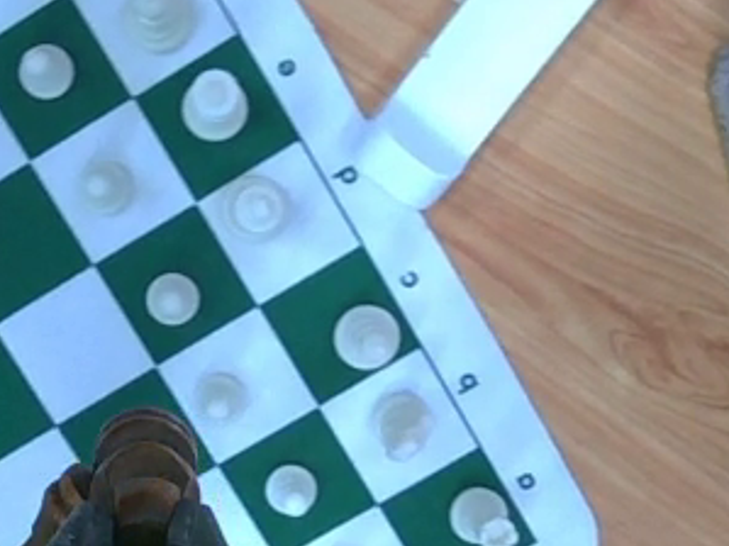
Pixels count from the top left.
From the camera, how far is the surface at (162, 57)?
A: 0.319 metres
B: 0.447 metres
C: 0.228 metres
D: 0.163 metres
A

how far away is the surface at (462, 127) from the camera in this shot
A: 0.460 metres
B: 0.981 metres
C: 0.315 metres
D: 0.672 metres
C

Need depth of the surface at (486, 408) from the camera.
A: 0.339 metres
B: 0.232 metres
A

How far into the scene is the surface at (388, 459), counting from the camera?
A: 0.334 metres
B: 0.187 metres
A

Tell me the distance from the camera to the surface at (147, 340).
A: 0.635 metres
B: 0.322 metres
B

